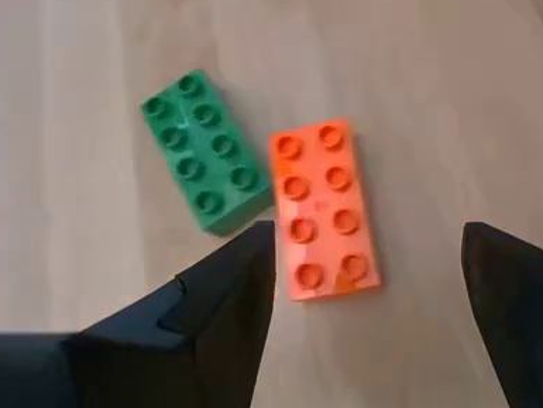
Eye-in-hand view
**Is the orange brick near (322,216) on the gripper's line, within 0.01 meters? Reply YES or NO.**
NO

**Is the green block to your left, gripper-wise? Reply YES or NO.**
YES

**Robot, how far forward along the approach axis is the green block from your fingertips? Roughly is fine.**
0.07 meters

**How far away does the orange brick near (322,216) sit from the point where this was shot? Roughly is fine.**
0.16 meters

